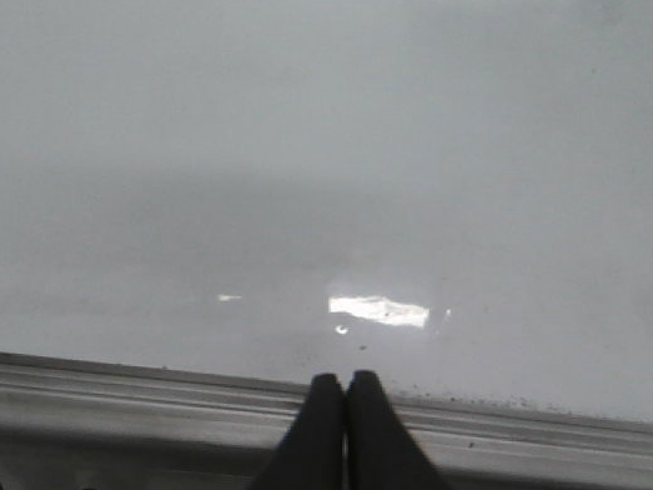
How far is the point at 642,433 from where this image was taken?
172mm

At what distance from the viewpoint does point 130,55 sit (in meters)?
0.17

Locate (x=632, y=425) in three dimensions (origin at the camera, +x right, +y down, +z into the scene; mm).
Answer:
(87, 51, 172)

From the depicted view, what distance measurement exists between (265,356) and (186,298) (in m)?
0.03

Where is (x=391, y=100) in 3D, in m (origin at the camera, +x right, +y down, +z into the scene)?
(0.019, -0.041, 0.174)

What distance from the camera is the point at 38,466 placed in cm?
17.4

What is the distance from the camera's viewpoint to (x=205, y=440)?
16.1cm

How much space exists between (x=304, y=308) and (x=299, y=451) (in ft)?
0.28

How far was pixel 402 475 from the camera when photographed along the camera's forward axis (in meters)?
0.08

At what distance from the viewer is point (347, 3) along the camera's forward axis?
6.86 inches

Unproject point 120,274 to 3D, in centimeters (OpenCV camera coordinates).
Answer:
(-5.5, 0.8, 16.7)

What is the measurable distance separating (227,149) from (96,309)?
0.06 metres

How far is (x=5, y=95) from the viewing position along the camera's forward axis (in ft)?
0.55

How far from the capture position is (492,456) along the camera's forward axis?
16.6 cm

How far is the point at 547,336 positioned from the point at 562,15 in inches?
3.67

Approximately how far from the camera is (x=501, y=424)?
0.17 meters
